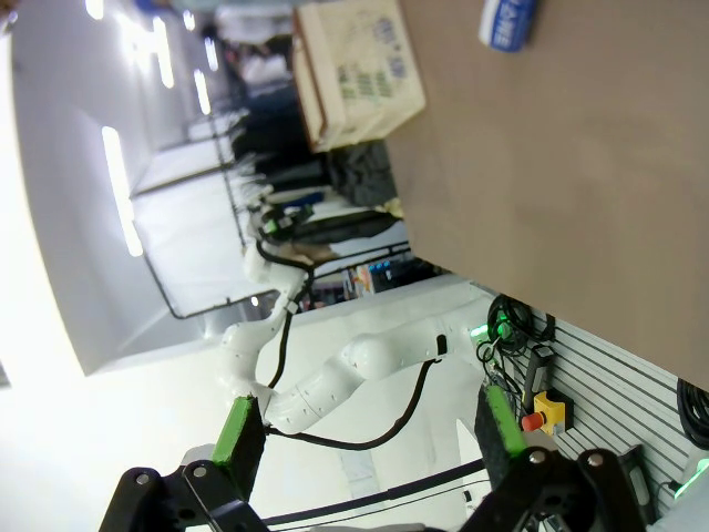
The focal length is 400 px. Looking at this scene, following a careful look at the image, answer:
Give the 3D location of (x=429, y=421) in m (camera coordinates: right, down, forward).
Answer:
(0.428, 0.839, 2.181)

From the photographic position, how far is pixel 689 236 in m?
0.243

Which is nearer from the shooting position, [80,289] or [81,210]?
[80,289]

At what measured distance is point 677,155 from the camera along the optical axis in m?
0.234

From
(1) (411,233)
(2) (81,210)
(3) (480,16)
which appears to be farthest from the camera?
(2) (81,210)

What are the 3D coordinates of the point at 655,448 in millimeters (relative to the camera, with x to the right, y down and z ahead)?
(469, 269, 461)

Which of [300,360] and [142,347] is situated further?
[142,347]

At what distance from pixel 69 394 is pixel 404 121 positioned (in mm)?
1895

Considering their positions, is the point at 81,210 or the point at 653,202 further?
the point at 81,210

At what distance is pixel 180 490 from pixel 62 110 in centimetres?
273.6

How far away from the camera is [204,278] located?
2.341 meters

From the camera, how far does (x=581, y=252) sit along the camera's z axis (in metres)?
0.403

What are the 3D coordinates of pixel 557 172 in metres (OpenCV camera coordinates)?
(0.230, -0.117, 0.406)

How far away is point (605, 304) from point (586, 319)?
0.047 meters

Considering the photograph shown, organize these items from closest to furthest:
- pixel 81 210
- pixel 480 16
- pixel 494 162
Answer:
1. pixel 480 16
2. pixel 494 162
3. pixel 81 210

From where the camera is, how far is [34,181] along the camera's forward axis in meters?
1.616

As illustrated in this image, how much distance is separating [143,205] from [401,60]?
195.9 cm

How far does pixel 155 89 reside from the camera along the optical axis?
200.6cm

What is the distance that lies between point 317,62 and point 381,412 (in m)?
1.838

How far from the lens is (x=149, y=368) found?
1635 millimetres

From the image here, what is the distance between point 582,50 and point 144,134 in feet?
7.754

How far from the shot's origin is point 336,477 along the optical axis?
2.123 meters

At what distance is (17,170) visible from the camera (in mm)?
1451
